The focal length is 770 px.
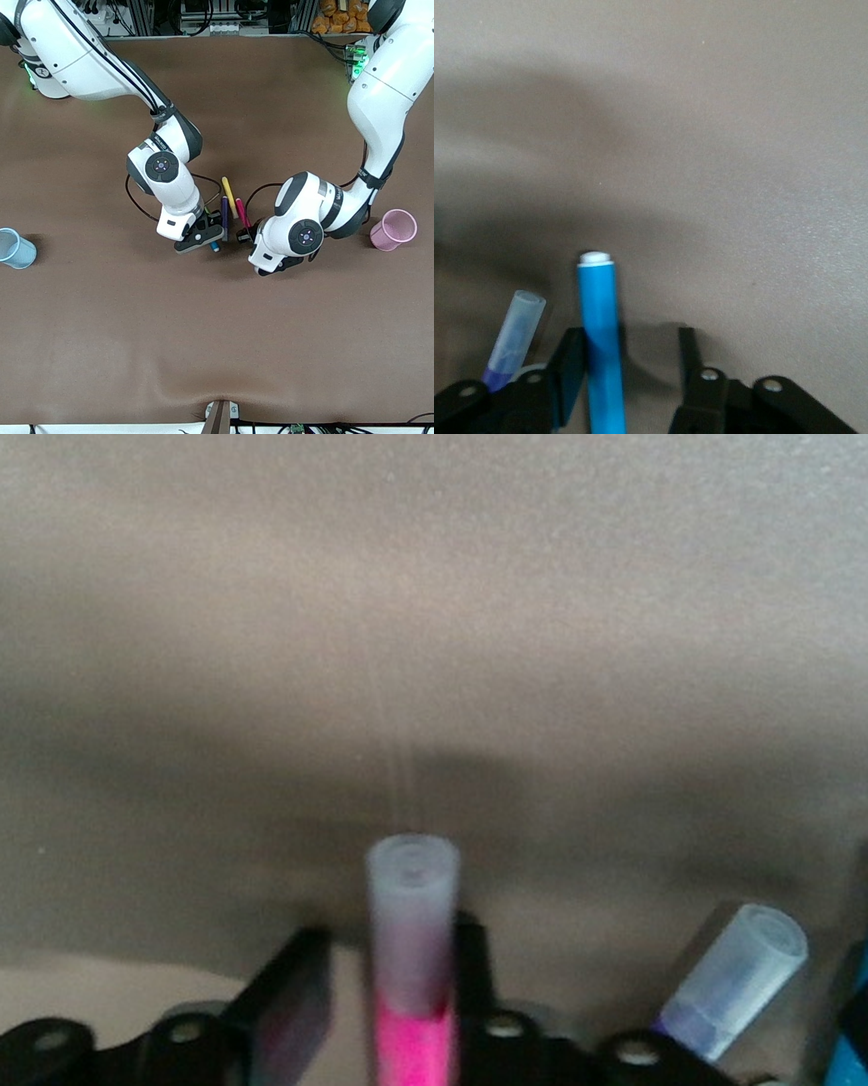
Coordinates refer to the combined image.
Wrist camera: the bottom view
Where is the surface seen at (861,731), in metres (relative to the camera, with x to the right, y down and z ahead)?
(0.076, -0.005, 0.134)

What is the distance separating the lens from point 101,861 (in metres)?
0.134

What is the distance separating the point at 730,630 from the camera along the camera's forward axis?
0.119 metres

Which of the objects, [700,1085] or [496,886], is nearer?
[700,1085]

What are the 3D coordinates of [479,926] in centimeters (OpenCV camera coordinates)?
(0.9, 3.3, 15.6)

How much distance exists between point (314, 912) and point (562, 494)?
0.089 m

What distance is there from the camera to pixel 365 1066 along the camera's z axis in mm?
176

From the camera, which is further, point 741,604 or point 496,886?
point 496,886

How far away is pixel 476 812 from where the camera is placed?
5.38 inches

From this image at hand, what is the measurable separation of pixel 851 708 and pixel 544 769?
5.4 cm

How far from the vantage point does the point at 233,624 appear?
110mm

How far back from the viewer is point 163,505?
98mm

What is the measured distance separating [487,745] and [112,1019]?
0.099m

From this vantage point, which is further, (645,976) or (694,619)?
(645,976)

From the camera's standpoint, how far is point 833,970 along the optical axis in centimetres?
17.6

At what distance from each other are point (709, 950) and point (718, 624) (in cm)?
7.9

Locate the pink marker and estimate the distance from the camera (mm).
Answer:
(414, 1060), 151 mm

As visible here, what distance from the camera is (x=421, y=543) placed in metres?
0.105
